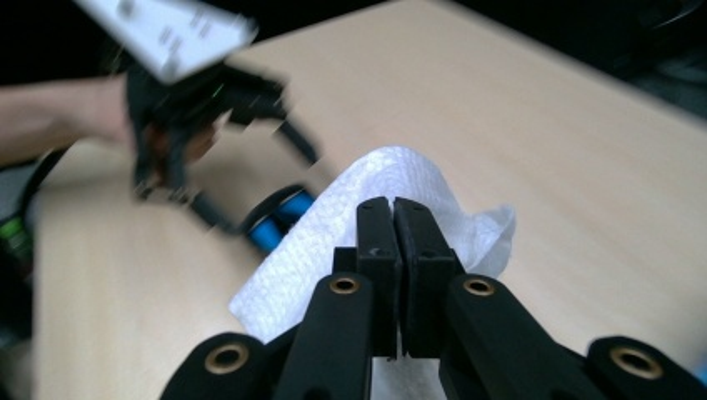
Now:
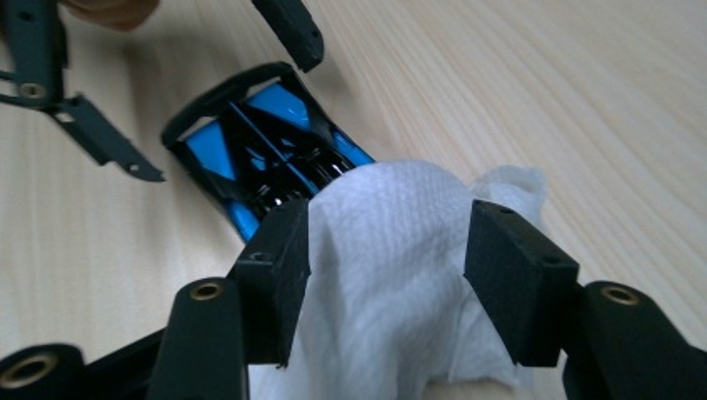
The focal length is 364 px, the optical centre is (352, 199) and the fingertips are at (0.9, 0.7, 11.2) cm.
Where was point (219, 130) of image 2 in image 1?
[272, 223]
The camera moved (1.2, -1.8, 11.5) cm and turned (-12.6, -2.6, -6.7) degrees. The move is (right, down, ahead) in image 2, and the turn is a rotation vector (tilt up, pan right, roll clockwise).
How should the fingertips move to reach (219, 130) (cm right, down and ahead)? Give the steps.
Same point in image 1: (272, 223)
Lens distortion: small
Corrected for the turn = (272, 223) rotated by (12.6, 2.6, 6.7) degrees = (291, 134)
Disparity in x = 291 - 219 = 72 px
Pixels from centre = 291 - 352 = -61 px
Depth = (focal length * move right - pixels from centre * move ahead) / disparity = (364 * 1.2 - (-61) * 11.5) / 72 = (436.8 - (-701.5)) / 72 = 1138.3 / 72 = 15.8 cm
Right of the camera = (x - centre x) * depth / focal length = (219 - 352) * 15.8 / 364 = -5.8 cm
Down from the camera = (y - centre y) * depth / focal length = (130 - 199) * 15.8 / 364 = -3.0 cm
Offset = (right, down, depth) - fingertips = (-5.8, -3.0, 15.8) - (0.9, 0.7, 11.2) = (-6.7, -3.7, 4.6) cm
Between the fingers? no
